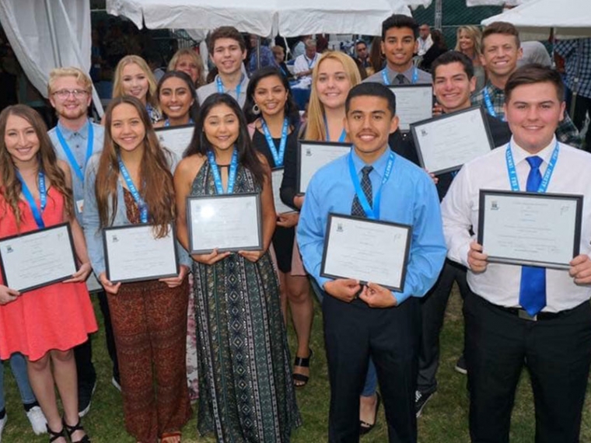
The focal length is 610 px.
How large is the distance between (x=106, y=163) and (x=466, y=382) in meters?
2.89

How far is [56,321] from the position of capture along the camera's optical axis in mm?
3310

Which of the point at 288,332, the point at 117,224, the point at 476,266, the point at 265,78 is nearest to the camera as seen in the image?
the point at 476,266

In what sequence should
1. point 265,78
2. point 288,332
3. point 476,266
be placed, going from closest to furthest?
point 476,266, point 265,78, point 288,332

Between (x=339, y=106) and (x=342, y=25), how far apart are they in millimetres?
5300

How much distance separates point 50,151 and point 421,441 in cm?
277

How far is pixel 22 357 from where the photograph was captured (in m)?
3.74

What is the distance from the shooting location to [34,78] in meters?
6.89

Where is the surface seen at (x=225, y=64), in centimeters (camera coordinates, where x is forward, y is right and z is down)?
(488, -56, -126)

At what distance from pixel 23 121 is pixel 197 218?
103cm

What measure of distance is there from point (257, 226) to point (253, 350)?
28.0 inches

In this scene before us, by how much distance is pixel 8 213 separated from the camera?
3075 millimetres

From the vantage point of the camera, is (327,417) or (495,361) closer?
(495,361)

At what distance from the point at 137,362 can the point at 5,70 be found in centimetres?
987

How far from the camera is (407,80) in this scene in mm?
4682

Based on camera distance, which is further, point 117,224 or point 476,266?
point 117,224

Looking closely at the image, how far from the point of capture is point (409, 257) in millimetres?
2820

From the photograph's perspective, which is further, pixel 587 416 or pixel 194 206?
pixel 587 416

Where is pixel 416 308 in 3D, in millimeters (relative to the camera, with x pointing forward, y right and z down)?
(3036, 593, 426)

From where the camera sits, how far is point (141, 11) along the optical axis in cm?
786

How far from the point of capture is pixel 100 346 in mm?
5045

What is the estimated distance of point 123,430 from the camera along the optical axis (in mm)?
3953

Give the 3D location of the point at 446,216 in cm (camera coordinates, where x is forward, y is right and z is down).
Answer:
(299, 73, -2)
